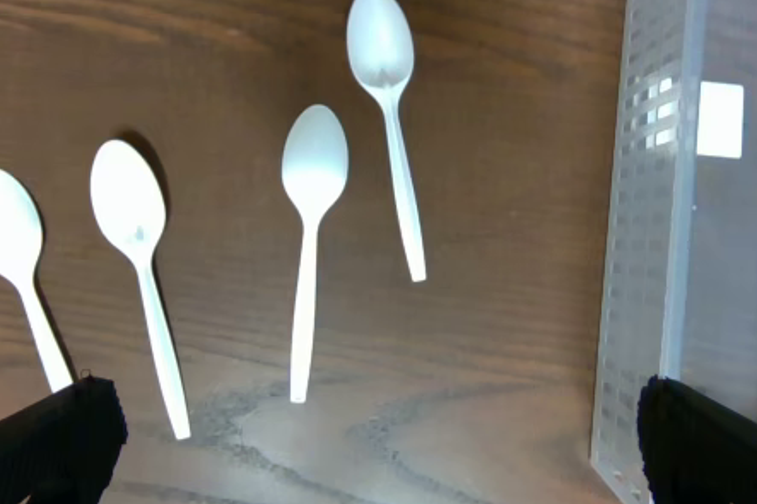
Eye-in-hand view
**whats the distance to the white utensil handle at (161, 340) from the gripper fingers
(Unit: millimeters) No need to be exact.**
From the end effector fingertips to the white utensil handle at (161, 340) it is 247 mm.

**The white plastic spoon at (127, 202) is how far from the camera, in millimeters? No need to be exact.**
Relative to the camera, the white plastic spoon at (127, 202) sits at a depth of 306 mm.

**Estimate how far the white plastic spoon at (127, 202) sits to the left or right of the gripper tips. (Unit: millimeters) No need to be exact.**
Lining my fingers up with the white plastic spoon at (127, 202) takes a sideways move of 135 mm to the left.

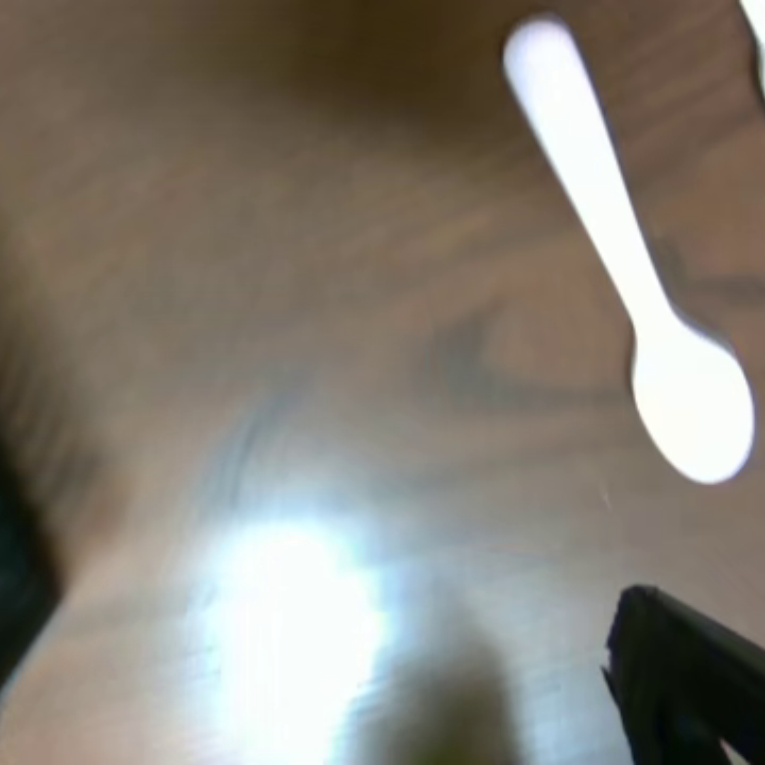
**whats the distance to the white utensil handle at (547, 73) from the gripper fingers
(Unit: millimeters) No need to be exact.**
From the end effector fingertips to the white utensil handle at (547, 73) it is 205 mm.

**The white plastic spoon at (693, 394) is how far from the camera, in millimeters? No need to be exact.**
Relative to the camera, the white plastic spoon at (693, 394) sits at a depth of 229 mm.

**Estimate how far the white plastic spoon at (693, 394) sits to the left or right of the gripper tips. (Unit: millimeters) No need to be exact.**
Lining my fingers up with the white plastic spoon at (693, 394) takes a sideways move of 137 mm to the right.

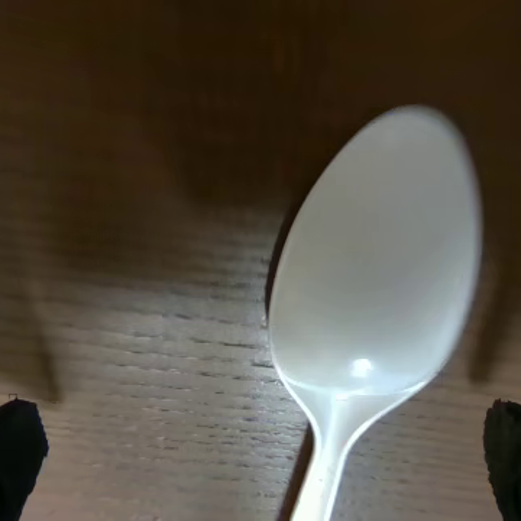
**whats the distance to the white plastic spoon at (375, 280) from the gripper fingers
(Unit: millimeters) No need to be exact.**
From the end effector fingertips to the white plastic spoon at (375, 280) it is 39 mm.

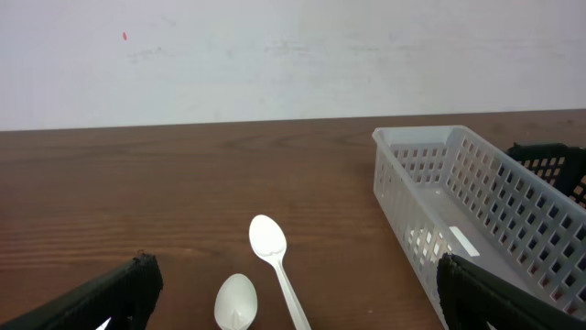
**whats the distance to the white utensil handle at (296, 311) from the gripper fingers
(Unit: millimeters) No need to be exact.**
From the end effector fingertips to the white utensil handle at (296, 311) it is 190 mm.

